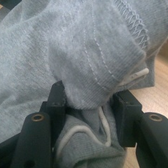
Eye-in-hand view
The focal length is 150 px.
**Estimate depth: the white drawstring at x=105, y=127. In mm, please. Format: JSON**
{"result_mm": 84}

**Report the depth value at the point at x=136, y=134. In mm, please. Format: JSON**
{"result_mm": 77}

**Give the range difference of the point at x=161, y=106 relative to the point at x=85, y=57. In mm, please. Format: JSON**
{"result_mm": 99}

